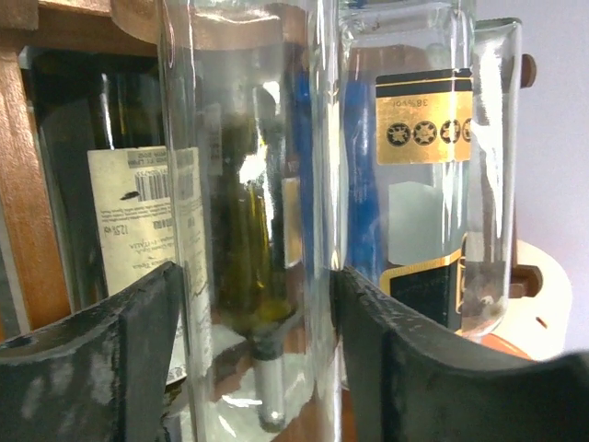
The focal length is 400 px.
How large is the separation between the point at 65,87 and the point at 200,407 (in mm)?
152

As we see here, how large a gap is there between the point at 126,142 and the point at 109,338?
130 millimetres

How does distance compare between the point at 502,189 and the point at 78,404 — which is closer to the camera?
the point at 78,404

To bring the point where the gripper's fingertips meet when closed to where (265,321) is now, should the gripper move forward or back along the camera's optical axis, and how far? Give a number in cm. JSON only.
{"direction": "back", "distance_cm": 1.9}

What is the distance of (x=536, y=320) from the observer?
0.516 meters

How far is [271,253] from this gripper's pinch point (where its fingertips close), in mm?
23

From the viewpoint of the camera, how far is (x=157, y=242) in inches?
7.60

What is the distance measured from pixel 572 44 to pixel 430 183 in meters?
0.386

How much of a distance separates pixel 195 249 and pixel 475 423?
0.094 metres

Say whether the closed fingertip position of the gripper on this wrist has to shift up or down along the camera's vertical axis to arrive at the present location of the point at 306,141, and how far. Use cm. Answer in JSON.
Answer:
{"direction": "up", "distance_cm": 4.4}

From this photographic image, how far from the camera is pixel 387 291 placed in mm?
186

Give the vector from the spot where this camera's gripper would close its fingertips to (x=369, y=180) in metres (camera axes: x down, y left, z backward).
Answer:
(-0.036, -0.046, -0.029)

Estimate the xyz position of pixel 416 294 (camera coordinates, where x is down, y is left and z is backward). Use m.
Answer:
(0.033, -0.055, -0.183)

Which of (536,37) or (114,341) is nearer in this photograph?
(114,341)

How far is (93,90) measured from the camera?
18.0 centimetres

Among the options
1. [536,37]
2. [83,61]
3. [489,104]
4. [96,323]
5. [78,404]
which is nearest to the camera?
[78,404]

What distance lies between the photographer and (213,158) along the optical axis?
0.122 m

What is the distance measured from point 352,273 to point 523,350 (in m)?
0.459

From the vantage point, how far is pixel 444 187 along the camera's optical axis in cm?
17.1

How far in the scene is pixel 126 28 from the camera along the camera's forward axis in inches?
4.92

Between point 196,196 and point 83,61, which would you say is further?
point 83,61

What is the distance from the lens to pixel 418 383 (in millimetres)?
64

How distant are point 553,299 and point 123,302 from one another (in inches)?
23.75

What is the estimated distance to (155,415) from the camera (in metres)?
0.105

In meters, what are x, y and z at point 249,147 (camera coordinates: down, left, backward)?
(-0.022, 0.014, -0.122)

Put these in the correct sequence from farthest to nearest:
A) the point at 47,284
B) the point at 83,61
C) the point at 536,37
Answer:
the point at 536,37 → the point at 83,61 → the point at 47,284

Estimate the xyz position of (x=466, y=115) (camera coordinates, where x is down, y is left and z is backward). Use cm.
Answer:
(-4.4, -7.1, -16.7)
